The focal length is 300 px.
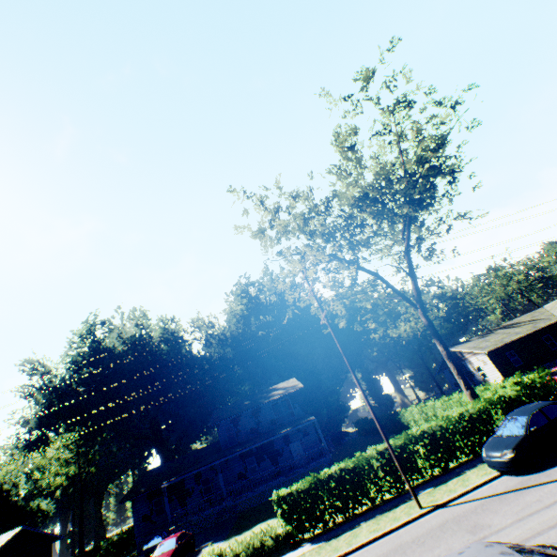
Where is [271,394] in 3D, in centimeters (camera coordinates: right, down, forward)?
(-84, 1397, 3616)

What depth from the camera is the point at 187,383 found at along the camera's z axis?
156ft

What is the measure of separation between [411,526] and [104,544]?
40.6 metres

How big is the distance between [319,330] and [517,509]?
49392 mm

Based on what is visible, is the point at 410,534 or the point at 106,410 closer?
the point at 410,534

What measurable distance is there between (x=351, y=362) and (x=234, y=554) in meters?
52.1

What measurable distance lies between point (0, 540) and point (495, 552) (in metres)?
42.5

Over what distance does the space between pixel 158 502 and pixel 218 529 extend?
304 inches

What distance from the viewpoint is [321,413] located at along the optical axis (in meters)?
48.5

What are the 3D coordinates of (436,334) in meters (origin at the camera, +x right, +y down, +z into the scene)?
(10.70, 3.85, 20.77)

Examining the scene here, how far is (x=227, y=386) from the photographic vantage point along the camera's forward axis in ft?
207

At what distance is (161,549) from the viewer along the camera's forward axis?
20.9 metres

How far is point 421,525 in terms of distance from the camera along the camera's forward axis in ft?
36.9

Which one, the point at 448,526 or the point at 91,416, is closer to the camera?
the point at 448,526

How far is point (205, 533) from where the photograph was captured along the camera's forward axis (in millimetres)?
27987

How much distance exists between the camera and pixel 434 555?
8.96 metres

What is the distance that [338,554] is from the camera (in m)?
11.4

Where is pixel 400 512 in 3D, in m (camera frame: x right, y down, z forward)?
(5.11, 9.84, 12.92)

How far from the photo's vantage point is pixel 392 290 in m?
22.6

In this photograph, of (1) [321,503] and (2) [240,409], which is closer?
(1) [321,503]

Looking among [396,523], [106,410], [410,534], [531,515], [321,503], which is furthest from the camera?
[106,410]

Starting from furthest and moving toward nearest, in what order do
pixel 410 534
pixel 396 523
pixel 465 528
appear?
1. pixel 396 523
2. pixel 410 534
3. pixel 465 528

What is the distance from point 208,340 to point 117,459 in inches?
1553
